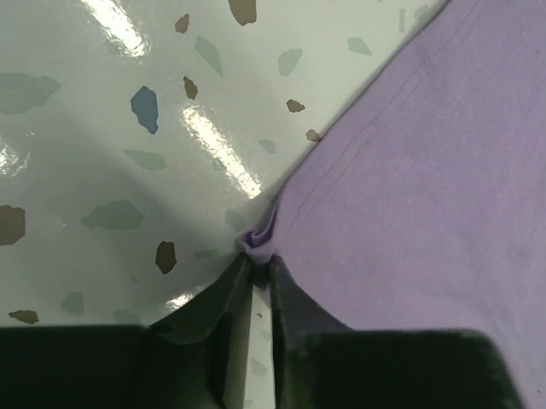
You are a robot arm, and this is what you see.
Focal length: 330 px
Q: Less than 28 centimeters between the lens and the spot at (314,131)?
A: Yes.
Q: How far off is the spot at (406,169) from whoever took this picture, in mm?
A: About 180 millimeters.
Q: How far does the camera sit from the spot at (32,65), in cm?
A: 10.1 centimeters.
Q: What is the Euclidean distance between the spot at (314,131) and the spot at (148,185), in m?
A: My estimate is 0.075 meters.
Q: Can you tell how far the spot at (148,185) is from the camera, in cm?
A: I'd estimate 12.5 centimeters.
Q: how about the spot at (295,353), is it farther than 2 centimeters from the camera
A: Yes.
